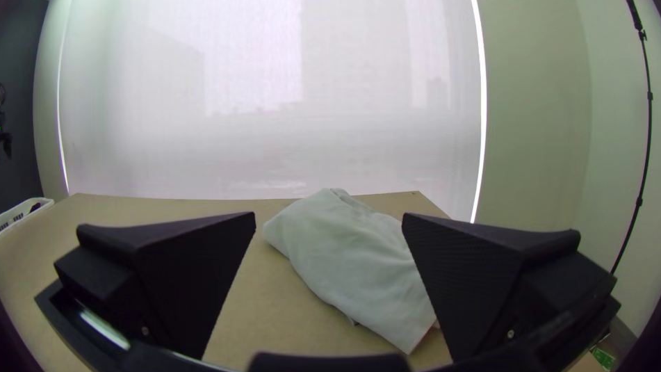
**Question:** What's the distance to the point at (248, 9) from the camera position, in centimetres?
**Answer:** 51.6

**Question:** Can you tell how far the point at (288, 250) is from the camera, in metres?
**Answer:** 0.325

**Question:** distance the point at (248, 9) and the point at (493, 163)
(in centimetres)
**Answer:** 95.4

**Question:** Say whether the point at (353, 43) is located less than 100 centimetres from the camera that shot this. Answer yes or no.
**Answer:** yes

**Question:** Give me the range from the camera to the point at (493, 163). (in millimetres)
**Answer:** 710

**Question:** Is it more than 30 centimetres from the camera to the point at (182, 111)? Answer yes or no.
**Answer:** yes

